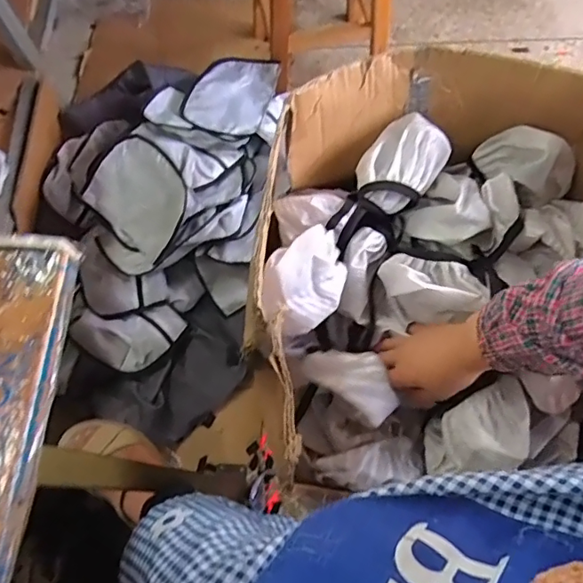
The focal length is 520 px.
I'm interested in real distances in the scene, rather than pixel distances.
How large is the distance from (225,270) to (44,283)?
29.58 inches

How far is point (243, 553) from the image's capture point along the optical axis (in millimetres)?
332

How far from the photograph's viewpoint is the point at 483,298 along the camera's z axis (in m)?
0.556

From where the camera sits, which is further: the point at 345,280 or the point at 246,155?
the point at 246,155

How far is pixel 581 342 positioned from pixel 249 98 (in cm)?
85.3

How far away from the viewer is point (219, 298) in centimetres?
99.5

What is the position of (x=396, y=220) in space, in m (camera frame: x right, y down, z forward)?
(0.133, -0.090, 0.663)

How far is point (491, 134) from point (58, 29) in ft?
4.051

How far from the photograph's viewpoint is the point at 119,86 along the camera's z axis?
118.7cm

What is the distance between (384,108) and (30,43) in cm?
84.1

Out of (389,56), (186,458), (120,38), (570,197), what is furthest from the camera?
(120,38)

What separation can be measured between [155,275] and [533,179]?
0.679 metres

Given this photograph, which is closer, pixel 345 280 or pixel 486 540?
pixel 486 540

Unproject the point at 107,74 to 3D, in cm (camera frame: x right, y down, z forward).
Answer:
(-48.7, -57.4, 138.2)

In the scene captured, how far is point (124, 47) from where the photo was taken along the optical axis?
4.508ft

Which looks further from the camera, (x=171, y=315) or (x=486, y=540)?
(x=171, y=315)

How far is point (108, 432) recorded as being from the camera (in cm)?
77.2

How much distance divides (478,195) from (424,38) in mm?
860

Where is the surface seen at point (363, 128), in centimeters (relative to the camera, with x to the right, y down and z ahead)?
(8.7, -19.9, 64.0)

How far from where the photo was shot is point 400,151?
61.2 centimetres

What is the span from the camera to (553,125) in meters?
0.609

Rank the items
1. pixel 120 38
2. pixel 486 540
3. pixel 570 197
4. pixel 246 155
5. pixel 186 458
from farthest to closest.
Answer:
pixel 120 38 > pixel 246 155 > pixel 186 458 > pixel 570 197 > pixel 486 540

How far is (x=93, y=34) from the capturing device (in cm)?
135.8
